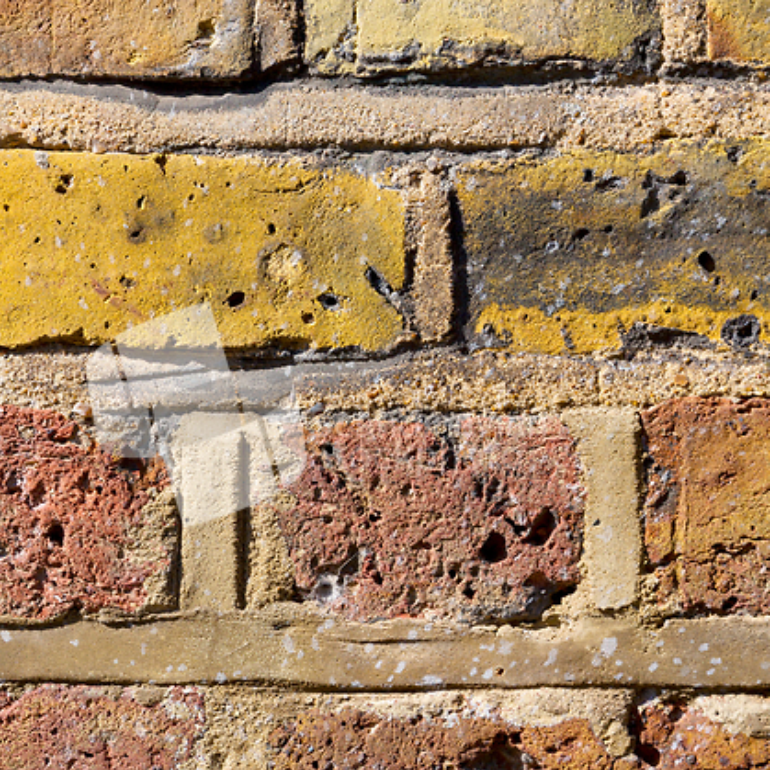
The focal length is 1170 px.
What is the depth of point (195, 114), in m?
0.412
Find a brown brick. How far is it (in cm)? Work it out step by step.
Location: (438, 517)
Opposite edges: (283, 524), (581, 509)
Apparent size = √((581 - 283)² + (524 - 509)²) = 298 px
Real size ≈ 10.2 cm
Distance from the camera = focal length · real size / apparent size = 1170 · 10.2 / 298 = 40.0 cm
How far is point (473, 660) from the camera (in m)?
0.401
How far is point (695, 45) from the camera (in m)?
0.407
